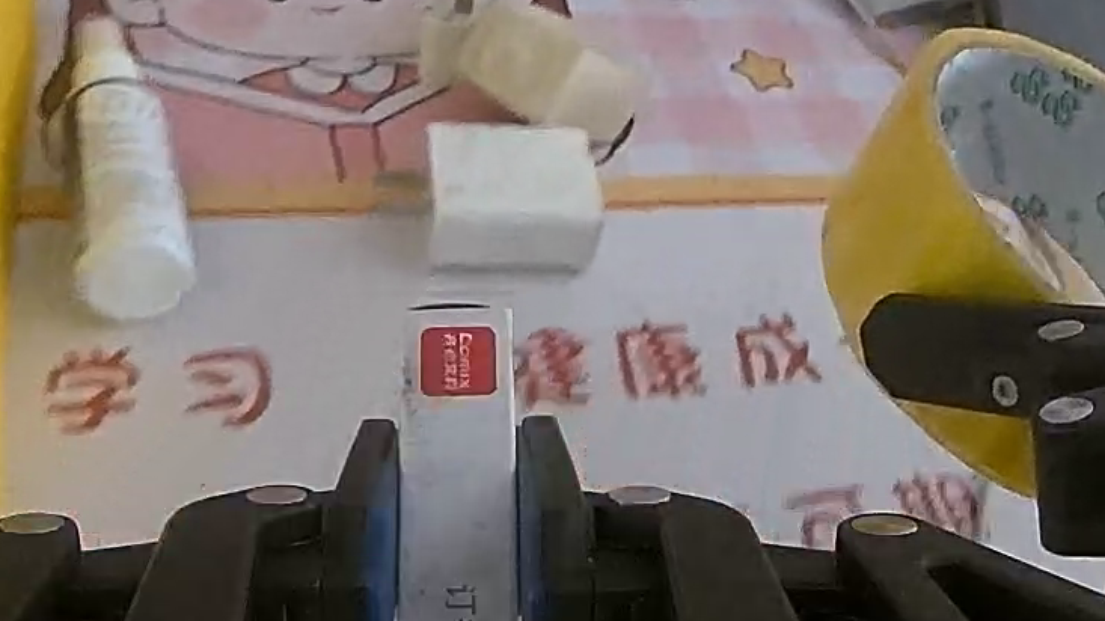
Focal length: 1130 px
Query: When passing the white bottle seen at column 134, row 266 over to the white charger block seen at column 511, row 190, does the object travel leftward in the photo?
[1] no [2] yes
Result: [1]
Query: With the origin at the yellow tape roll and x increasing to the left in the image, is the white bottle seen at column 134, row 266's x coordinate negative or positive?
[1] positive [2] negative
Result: [1]
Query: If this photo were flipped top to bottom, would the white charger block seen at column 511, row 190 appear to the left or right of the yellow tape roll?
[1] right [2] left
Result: [2]
